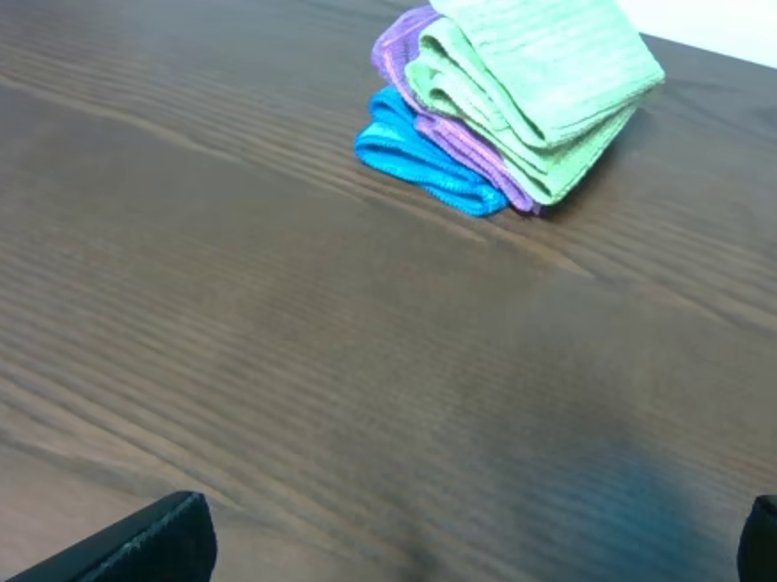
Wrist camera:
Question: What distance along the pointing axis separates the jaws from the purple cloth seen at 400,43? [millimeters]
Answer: Looks like 277 millimeters.

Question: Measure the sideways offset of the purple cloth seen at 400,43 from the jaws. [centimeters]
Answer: Roughly 3.9 centimeters left.

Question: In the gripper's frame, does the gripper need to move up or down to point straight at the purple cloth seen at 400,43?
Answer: Shift up.

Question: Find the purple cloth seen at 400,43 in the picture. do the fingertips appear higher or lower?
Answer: The fingertips are lower in the picture.

